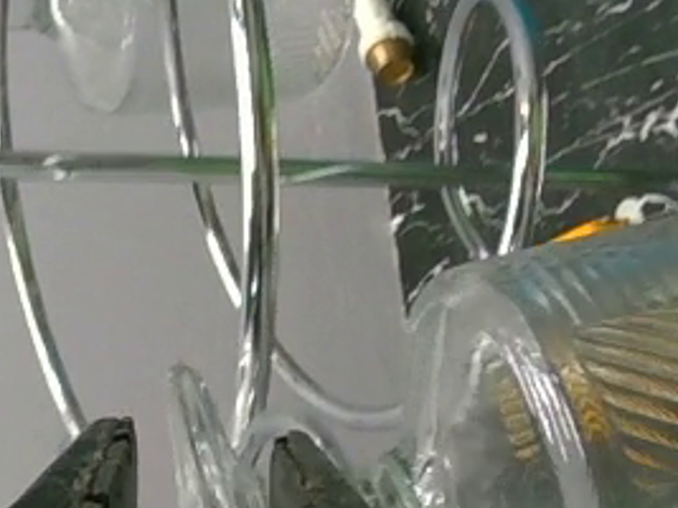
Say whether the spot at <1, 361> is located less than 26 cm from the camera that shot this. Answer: no
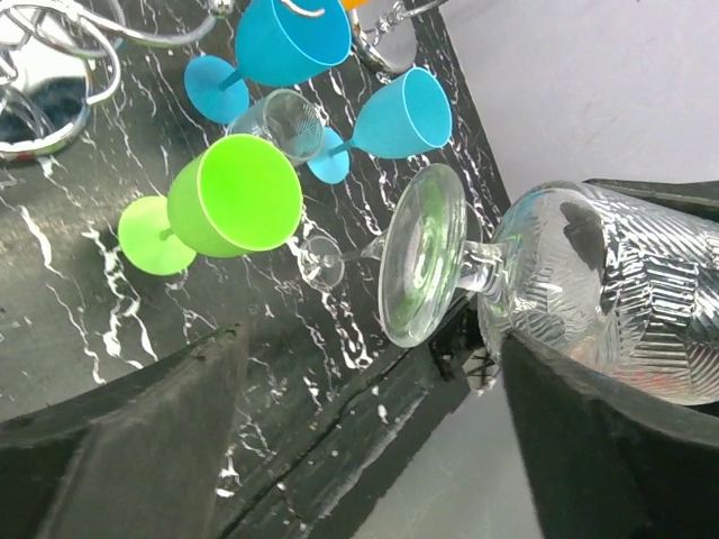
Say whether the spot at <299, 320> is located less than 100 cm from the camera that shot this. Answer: yes
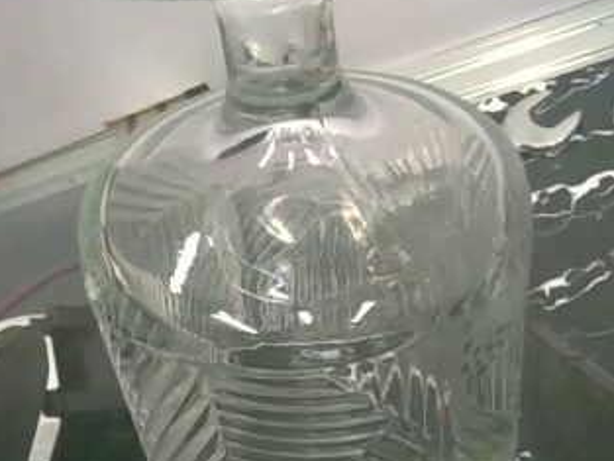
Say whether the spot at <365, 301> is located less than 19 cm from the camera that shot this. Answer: yes
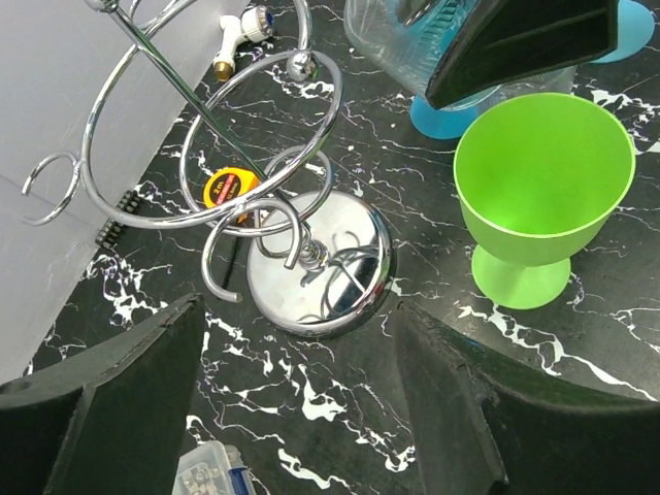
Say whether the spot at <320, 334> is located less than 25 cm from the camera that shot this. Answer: no
